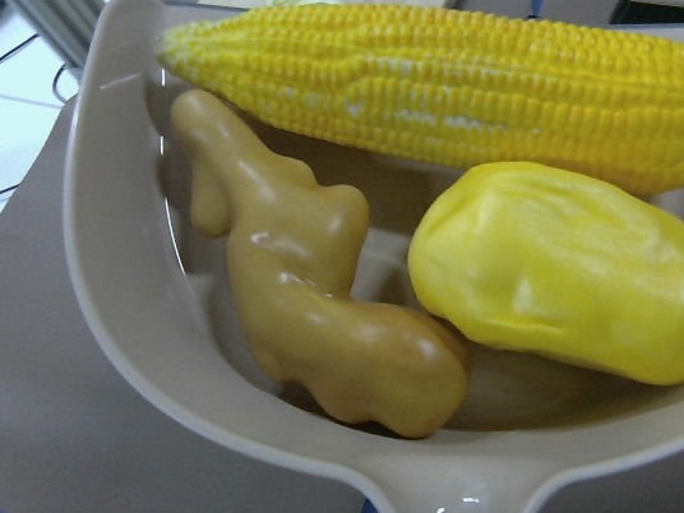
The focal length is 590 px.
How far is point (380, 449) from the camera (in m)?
0.151
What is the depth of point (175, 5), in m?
0.210
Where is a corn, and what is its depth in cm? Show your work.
Location: (429, 84)
Endpoints: (433, 163), (455, 10)
Span in the image = √((455 − 433)² + (163 − 10)²) = 155 px
Actual span ≈ 4.5 cm
Distance from the camera = focal length × actual span / span in the image = 590 × 4.5 / 155 = 17.1 cm
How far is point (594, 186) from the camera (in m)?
0.162
